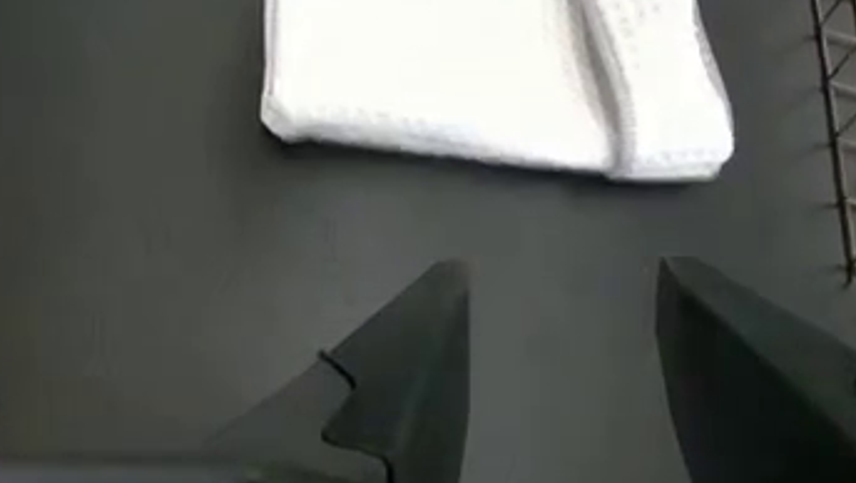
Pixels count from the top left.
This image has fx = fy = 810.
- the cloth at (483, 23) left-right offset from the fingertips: 1.0 cm left
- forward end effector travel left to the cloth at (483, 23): 21.9 cm
